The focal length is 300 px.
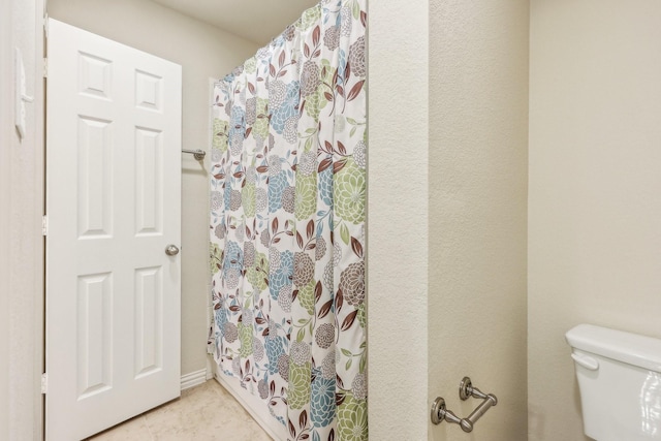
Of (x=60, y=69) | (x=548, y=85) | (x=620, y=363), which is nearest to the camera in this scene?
(x=620, y=363)

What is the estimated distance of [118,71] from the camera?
1.57 meters

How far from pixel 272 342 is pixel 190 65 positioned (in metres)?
1.79

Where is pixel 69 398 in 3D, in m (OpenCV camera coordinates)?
(-1.25, 0.85, 1.43)

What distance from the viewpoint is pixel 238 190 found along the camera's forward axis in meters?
1.70

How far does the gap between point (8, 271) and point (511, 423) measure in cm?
142

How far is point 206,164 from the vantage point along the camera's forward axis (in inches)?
79.4

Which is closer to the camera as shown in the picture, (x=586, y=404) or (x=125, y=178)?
(x=586, y=404)

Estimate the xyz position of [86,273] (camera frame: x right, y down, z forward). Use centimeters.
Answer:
(-121, 26, 148)

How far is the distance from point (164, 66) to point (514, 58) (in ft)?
5.85

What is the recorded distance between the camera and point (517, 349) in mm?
1093

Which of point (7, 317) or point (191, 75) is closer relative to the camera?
point (7, 317)

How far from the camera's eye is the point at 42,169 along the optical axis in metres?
1.33

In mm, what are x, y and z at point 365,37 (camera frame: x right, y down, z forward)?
(114, -604, 987)

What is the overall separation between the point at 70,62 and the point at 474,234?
192 centimetres

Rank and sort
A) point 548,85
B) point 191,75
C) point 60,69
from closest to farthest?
1. point 548,85
2. point 60,69
3. point 191,75

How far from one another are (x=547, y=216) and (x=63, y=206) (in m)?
2.09

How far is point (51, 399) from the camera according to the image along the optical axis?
1.39 metres

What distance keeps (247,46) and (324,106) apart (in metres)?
1.54

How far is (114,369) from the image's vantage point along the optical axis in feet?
5.13

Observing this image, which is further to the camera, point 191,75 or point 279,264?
point 191,75

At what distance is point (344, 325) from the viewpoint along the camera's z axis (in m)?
0.99

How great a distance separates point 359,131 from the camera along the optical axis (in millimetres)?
978
